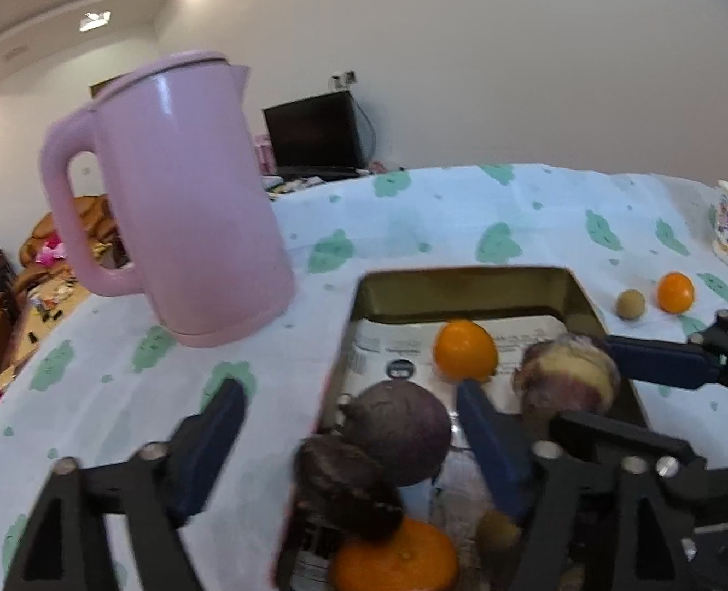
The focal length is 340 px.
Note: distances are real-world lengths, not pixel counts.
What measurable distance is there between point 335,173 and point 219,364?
1733mm

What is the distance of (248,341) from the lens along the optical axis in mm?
256

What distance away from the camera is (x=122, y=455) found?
164 mm

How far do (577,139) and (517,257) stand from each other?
1.135 meters

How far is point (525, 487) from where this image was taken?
63mm

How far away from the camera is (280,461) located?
163 mm

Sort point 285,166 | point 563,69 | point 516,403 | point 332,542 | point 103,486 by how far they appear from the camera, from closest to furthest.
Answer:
point 103,486
point 332,542
point 516,403
point 563,69
point 285,166

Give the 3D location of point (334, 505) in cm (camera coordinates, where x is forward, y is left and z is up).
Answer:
(8.3, 0.8, -6.1)

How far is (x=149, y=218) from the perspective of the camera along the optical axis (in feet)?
0.663

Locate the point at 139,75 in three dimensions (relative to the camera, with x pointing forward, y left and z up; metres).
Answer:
(0.147, 0.146, 0.147)

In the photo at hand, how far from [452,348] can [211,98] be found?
23.2cm

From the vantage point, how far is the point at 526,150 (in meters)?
1.183

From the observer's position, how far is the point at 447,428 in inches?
5.24

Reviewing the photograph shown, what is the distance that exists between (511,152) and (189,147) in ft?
4.517

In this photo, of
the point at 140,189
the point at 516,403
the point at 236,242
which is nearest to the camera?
the point at 516,403

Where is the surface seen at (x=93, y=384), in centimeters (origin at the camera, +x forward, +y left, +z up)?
(21.7, 23.9, -8.0)

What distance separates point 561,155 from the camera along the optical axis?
108.8 centimetres

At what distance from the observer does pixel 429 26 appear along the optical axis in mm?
1112

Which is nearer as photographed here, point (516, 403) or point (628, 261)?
point (516, 403)

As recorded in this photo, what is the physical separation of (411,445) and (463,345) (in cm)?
7.5

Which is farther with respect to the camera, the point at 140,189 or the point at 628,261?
the point at 628,261

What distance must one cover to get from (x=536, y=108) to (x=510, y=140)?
19.1cm

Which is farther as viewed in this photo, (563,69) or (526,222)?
(563,69)
